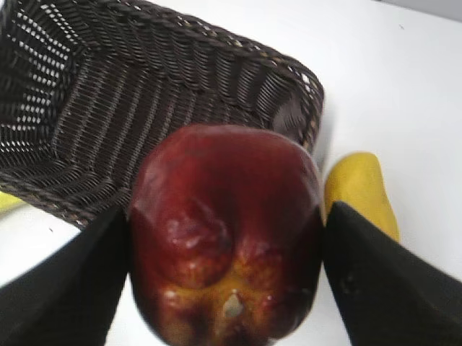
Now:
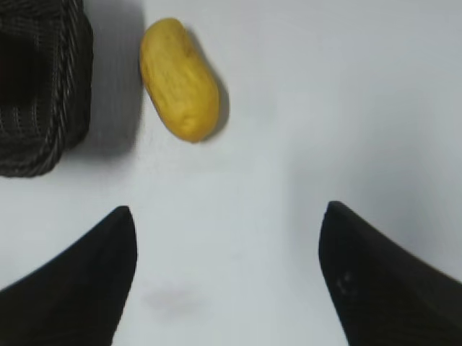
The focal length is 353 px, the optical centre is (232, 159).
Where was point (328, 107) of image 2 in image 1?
out of view
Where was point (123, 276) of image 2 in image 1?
on the gripper
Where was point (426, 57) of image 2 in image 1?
out of view
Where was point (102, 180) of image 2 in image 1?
hidden
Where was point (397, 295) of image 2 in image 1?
on the gripper
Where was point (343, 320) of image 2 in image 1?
on the gripper
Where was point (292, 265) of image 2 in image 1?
out of view
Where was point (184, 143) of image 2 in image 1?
hidden
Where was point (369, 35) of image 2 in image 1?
out of view
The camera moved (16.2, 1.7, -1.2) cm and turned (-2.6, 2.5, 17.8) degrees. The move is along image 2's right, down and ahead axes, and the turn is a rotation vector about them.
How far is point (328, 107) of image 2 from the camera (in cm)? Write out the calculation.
In image 1: out of view, so can't triangulate
Estimated depth ≈ 38.2 cm
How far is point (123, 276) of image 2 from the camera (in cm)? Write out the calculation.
In image 1: it moves with the camera, so can't triangulate
Estimated depth ≈ 10.7 cm
